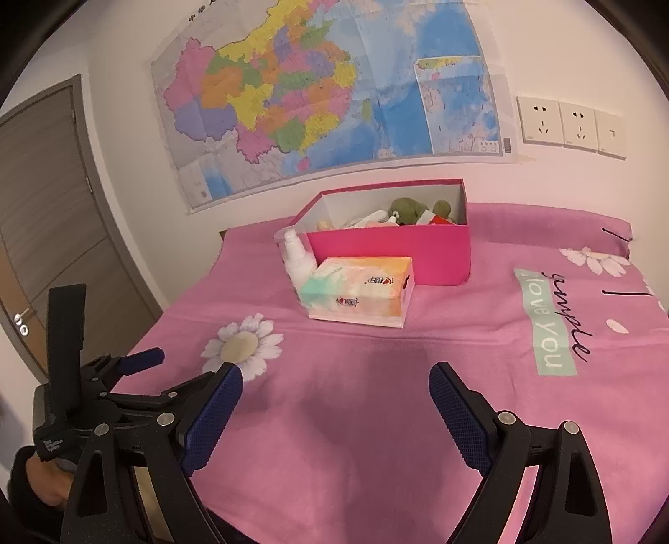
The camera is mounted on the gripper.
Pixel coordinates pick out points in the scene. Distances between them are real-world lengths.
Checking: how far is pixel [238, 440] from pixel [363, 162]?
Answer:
roughly 505 mm
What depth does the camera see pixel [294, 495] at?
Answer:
roughly 164 mm
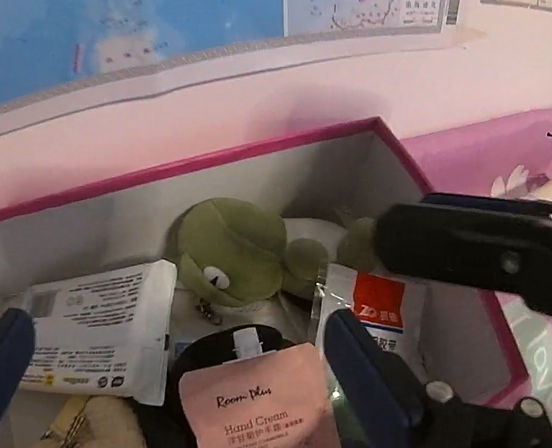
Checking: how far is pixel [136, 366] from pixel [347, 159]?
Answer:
roughly 176 mm
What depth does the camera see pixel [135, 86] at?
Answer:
roughly 188 mm
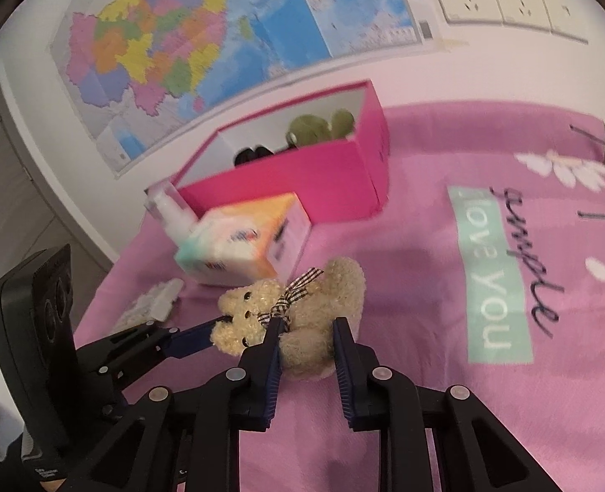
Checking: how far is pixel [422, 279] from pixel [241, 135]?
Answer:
roughly 383 mm
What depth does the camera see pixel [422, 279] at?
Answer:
roughly 184 mm
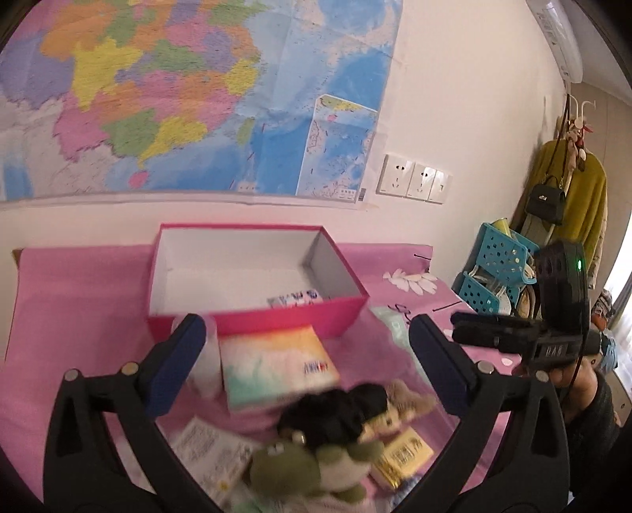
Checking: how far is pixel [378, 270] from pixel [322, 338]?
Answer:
roughly 284 mm
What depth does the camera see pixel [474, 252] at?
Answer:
roughly 821 mm
